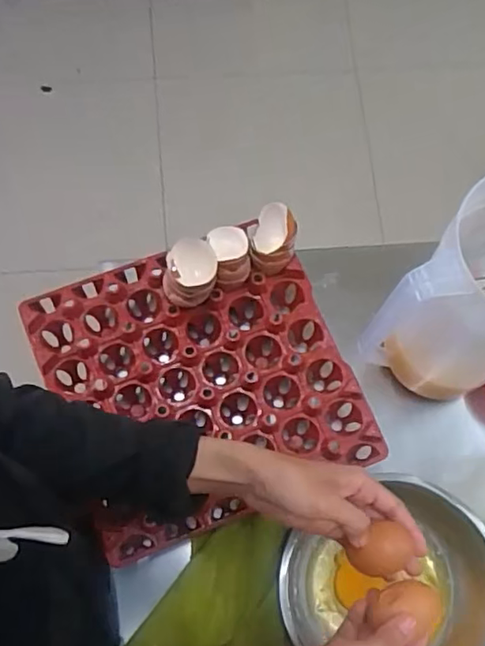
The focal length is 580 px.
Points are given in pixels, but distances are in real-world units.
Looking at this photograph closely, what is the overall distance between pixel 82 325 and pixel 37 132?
1.364 m

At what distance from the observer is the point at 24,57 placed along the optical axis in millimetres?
1717

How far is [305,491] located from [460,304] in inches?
7.11

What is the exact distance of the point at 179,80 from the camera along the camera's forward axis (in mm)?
1851

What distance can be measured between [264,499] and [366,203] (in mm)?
1856

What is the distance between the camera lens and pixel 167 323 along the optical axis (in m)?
0.609

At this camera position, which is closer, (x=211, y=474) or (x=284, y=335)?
(x=211, y=474)

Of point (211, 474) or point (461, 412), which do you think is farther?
point (461, 412)

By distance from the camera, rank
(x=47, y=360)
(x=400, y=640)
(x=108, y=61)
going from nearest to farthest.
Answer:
(x=400, y=640) < (x=47, y=360) < (x=108, y=61)

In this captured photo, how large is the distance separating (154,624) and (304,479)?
0.752ft

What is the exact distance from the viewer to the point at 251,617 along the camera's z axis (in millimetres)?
505

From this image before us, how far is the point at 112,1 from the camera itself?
1.850m

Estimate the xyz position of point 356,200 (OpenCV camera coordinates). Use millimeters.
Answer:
(391, -400, 2143)

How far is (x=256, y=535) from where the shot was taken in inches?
20.84

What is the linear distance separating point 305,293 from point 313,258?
3.28 inches

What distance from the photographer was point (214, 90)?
187.7 cm

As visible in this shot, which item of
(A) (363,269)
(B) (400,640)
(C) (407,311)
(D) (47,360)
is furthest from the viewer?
(A) (363,269)

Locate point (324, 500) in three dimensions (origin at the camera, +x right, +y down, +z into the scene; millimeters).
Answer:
(59, 130, 409)

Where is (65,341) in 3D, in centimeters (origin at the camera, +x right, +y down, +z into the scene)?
(-18.6, 2.3, 61.1)

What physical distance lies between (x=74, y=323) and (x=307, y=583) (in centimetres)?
35.2

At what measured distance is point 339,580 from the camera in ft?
1.778

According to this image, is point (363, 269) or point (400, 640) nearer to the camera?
point (400, 640)

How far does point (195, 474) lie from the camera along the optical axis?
0.431 metres
